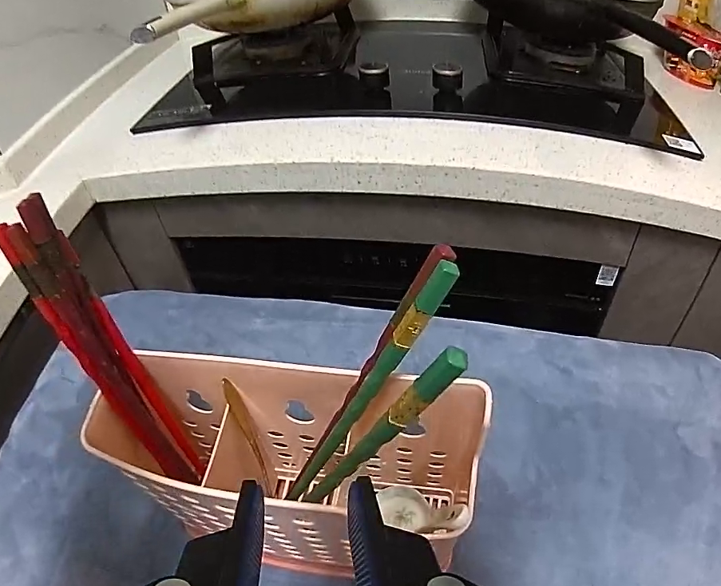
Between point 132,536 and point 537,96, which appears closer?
point 132,536

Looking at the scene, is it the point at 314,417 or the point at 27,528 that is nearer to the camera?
the point at 314,417

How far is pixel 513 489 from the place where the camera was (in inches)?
12.39

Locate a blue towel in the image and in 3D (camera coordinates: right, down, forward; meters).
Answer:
[619,477], at (0.196, 0.126, 0.311)

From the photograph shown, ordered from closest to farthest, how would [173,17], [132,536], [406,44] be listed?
[132,536]
[173,17]
[406,44]

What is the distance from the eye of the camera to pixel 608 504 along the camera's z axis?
0.980 feet

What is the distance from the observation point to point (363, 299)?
0.68 m

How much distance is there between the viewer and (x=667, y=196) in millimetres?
452

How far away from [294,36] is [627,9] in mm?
488

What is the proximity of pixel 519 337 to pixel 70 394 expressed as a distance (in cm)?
40.5

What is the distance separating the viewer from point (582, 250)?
0.55m

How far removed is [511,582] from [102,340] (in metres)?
0.28

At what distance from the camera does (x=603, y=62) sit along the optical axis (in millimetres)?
646

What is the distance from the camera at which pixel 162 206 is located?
1.977 feet

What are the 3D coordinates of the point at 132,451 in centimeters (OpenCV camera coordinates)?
(-12.1, 8.2, 23.4)

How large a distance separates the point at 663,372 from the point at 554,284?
242 millimetres

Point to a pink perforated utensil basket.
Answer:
(307, 528)

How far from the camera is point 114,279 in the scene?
0.66 m

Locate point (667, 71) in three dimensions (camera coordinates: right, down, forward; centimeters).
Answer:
(57.4, -43.3, 72.3)
